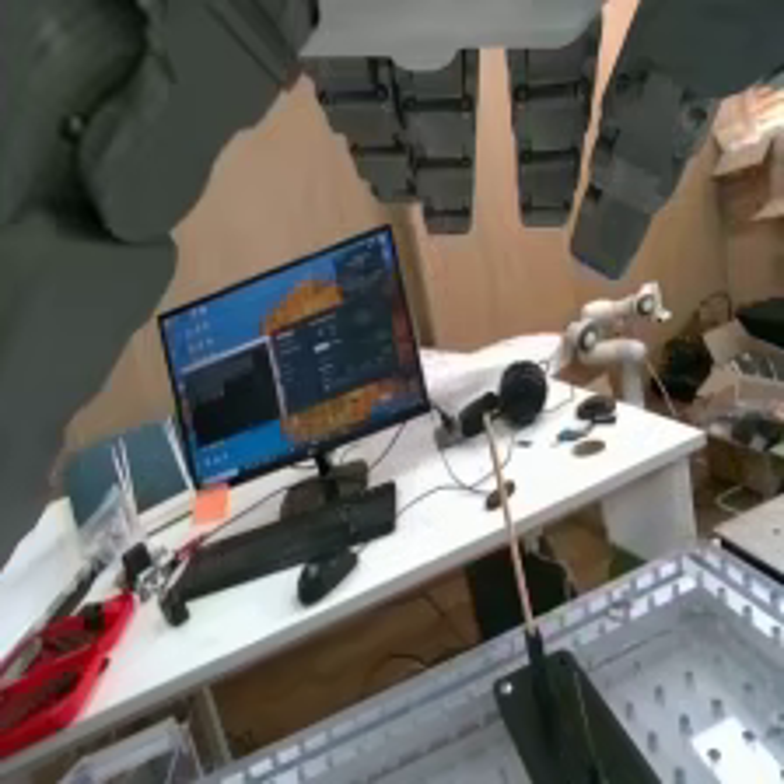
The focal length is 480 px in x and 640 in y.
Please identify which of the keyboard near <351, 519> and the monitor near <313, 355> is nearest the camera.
keyboard

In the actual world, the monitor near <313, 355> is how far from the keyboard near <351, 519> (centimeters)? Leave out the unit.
30.6

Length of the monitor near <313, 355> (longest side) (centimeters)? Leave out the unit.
53.8

